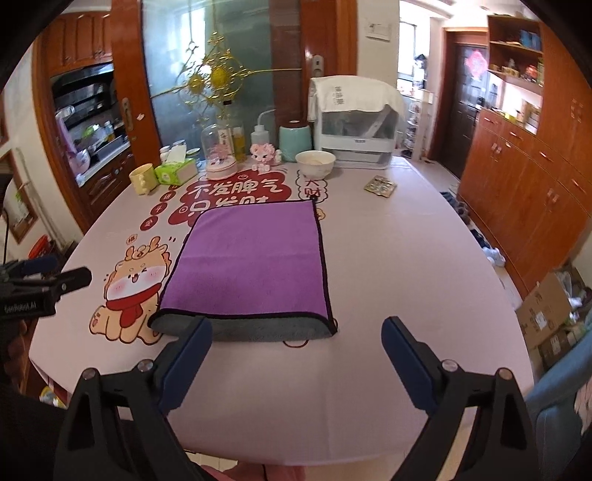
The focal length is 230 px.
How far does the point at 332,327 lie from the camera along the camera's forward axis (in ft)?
0.985

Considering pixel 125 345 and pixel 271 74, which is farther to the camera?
pixel 271 74

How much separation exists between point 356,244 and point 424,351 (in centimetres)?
36.9

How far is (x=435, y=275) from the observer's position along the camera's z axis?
1.222ft

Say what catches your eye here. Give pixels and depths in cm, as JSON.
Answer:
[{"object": "white bowl", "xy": [316, 162], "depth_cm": 62.0}]

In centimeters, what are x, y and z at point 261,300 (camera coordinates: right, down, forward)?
(-5.6, 7.3, 34.9)

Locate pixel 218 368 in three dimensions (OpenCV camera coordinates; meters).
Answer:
(-0.109, 0.158, 0.273)

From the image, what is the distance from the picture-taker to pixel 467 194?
5.578 ft

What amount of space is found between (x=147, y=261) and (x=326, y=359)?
0.410m

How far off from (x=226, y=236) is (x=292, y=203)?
0.590ft

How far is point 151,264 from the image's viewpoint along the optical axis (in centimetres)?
41.0

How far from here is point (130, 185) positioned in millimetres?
715

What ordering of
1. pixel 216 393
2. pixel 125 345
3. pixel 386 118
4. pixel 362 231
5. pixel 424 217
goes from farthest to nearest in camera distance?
pixel 386 118 → pixel 424 217 → pixel 362 231 → pixel 125 345 → pixel 216 393

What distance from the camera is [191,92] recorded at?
0.630m

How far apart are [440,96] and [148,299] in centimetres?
355.4

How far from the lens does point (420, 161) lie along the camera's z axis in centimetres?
264.8

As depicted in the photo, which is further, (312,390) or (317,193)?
(317,193)

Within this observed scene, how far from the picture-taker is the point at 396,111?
49.8cm
